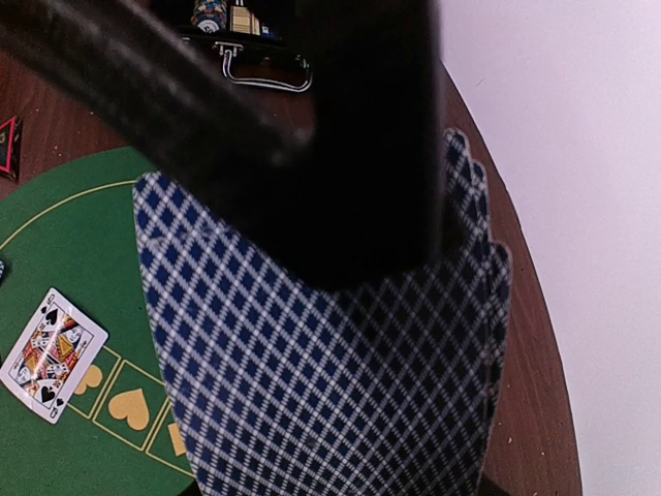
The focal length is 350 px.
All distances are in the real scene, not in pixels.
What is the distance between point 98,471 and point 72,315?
11.7 centimetres

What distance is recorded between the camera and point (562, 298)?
0.435 meters

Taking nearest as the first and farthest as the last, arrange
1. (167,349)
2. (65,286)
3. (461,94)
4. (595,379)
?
(167,349)
(65,286)
(595,379)
(461,94)

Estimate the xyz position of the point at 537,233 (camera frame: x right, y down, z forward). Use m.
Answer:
(0.302, -0.018, 0.465)

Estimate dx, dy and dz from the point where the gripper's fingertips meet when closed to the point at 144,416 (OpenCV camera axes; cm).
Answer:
(-14.0, 6.9, 11.5)

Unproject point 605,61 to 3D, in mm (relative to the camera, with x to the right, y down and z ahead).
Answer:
(361, -245, 326)

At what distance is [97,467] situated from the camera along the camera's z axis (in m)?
0.176

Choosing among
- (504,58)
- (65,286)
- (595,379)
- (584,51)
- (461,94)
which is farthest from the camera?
(461,94)

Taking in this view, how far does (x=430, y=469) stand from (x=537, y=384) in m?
0.447

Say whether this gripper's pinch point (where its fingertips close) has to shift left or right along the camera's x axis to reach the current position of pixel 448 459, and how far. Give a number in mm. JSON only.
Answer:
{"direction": "right", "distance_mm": 20}

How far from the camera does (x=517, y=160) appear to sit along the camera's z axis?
18.86 inches

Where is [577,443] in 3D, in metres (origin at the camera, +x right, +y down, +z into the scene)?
(0.384, 0.315, 0.400)

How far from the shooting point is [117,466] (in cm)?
18.3

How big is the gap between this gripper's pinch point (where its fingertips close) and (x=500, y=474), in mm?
369

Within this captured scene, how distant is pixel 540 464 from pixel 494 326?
0.480m

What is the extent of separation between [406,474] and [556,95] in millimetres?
530

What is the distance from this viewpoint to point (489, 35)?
0.476m

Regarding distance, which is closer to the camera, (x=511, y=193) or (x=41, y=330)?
(x=41, y=330)

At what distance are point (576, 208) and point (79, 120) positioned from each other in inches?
23.63

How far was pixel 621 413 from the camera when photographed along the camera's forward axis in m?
0.346

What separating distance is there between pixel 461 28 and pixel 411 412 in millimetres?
656

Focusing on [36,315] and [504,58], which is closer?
[36,315]

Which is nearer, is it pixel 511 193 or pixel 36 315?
pixel 36 315

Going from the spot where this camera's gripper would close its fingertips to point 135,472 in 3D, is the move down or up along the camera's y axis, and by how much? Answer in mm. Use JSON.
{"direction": "down", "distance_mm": 110}

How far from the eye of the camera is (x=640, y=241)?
330 mm

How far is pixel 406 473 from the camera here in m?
0.056

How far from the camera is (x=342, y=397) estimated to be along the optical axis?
0.056 meters
